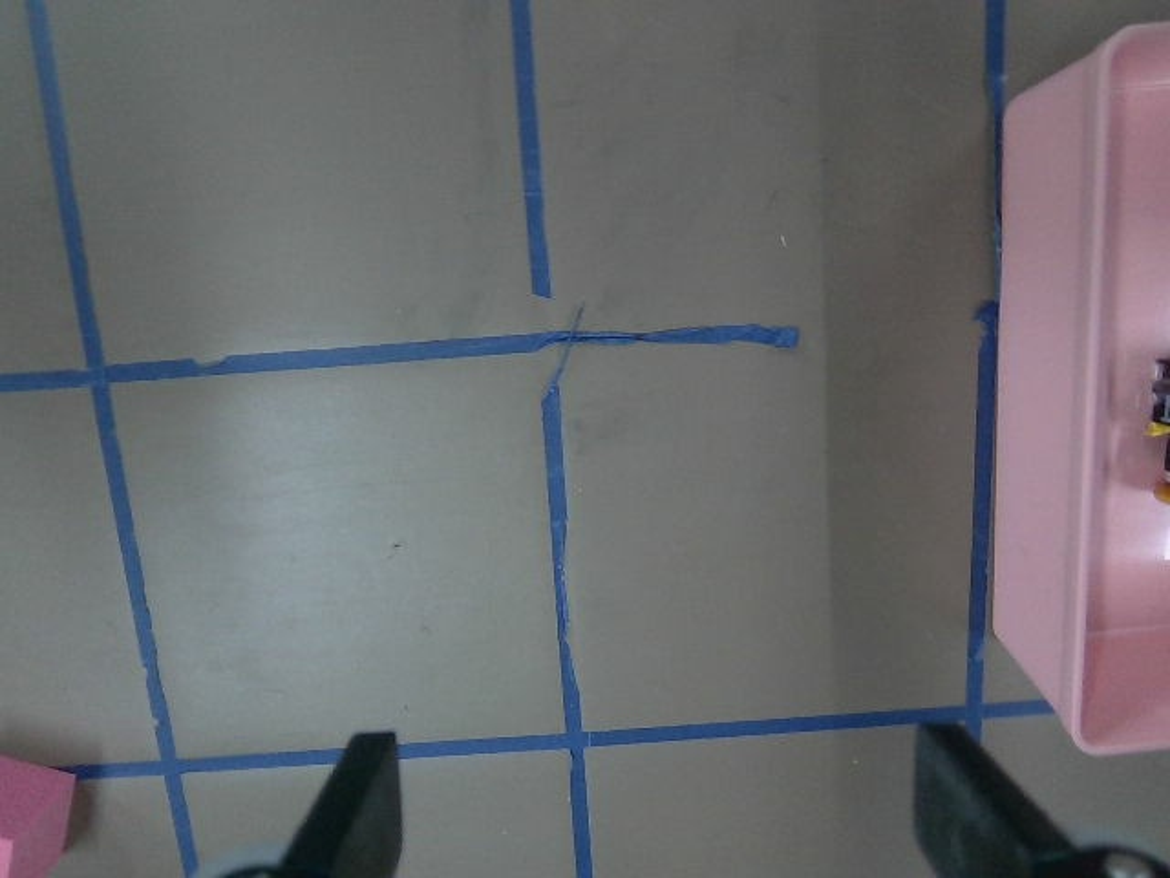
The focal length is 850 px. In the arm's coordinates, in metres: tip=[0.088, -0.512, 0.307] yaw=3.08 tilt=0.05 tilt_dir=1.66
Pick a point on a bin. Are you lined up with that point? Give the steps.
Bin: at (1061, 458)
Where the gripper would land: (610, 458)
Offset right in the image ≈ 0.205 m
Offset up in the image ≈ 0.010 m
Image right, in the arm's axes = (cos(yaw), sin(yaw)) = (cos(3.08), sin(3.08)) = (-0.998, 0.062)
Image up, in the arm's axes = (-sin(yaw), cos(yaw)) = (-0.062, -0.998)
Move = offset right * image right + offset up * image up = 0.205 * (-0.998, 0.062) + 0.010 * (-0.062, -0.998) = (-0.205, 0.003) m
New position = tip + move = (0.088, -0.512) + (-0.205, 0.003) = (-0.117, -0.509) m
Distance to move = sqrt((-0.205)^2 + 0.003^2) = 0.205 m
Lined up (within 0.02 m)? 0.205 >= 0.02, so no
